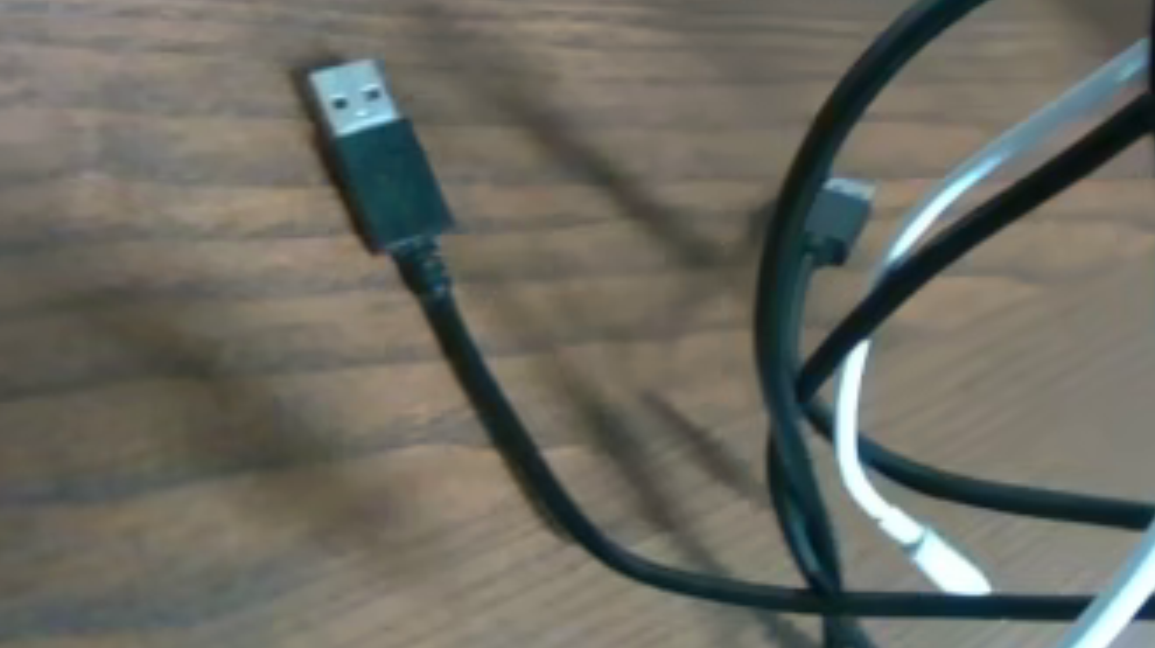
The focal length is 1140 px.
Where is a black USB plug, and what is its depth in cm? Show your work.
Pixel: (376, 155)
Opposite edges: (336, 65), (412, 242)
Size in pixels = √((412 - 336)² + (242 - 65)²) = 193 px
True size ≈ 3.5 cm
Distance from the camera = focal length × true size / size in pixels = 1140 × 3.5 / 193 = 20.7 cm
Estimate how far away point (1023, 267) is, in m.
0.352
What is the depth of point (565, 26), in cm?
25.2
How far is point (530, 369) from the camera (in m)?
0.219
